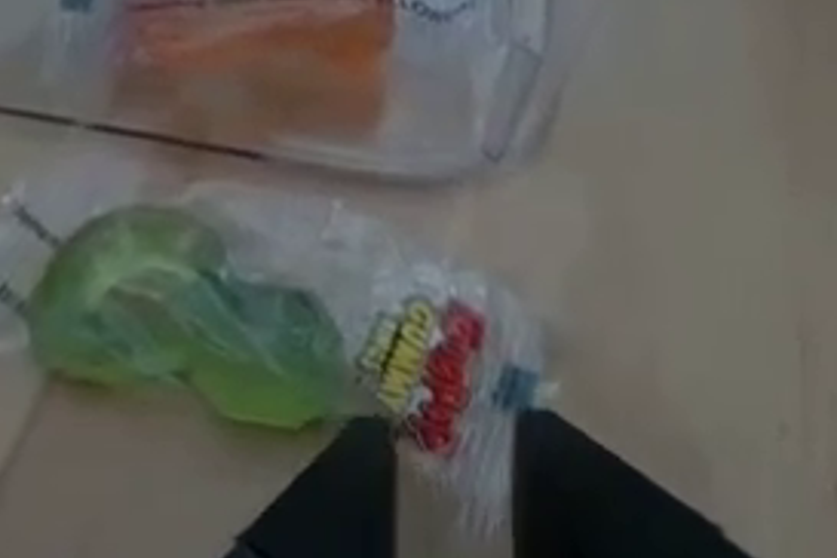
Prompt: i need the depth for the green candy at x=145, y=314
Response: The green candy at x=145, y=314 sits about 0.131 m away.

